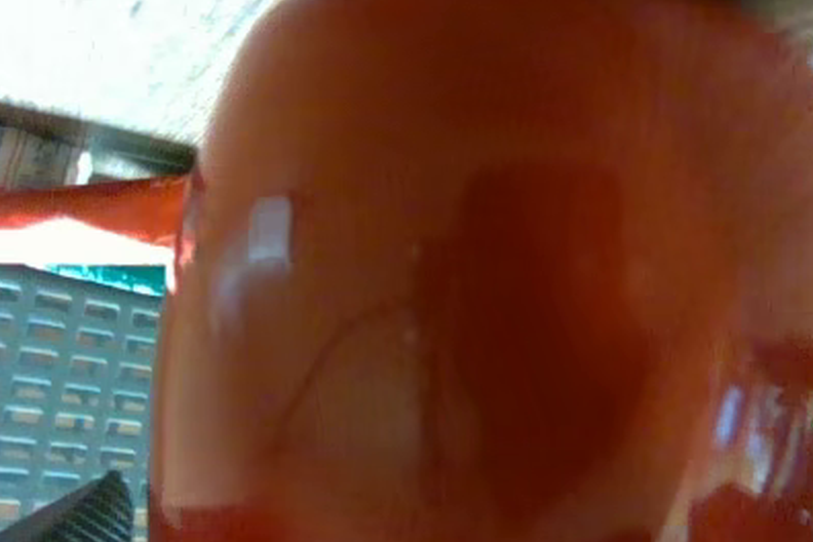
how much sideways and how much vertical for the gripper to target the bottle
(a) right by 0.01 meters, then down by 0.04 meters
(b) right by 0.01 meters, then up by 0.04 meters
(b)
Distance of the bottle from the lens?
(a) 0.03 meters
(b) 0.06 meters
(b)
